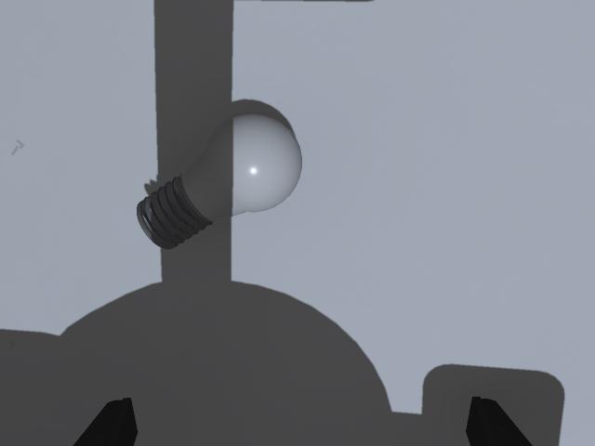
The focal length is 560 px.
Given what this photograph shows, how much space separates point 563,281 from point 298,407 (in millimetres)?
65

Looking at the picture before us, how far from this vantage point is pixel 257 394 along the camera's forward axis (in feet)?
0.437

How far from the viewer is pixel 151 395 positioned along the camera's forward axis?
0.450ft

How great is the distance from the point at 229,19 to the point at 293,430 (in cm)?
9.4

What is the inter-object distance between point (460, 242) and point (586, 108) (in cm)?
3.5

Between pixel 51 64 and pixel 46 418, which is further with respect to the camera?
pixel 46 418

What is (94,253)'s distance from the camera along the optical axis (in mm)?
129

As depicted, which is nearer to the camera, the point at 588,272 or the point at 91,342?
the point at 588,272

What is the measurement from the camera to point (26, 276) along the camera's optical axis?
0.436 feet

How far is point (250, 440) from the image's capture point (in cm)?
13.7

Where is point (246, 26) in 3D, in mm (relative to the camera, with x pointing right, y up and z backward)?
(-10, 39, -110)

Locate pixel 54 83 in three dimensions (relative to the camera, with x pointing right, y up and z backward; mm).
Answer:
(-52, 30, -119)

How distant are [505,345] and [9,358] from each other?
4.67 inches

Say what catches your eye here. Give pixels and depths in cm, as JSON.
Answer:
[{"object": "bulb", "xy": [225, 179], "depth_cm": 10.0}]

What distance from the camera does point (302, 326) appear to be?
12.7cm

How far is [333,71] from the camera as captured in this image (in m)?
0.110

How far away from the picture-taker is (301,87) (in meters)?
0.112

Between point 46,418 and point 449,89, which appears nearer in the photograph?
point 449,89
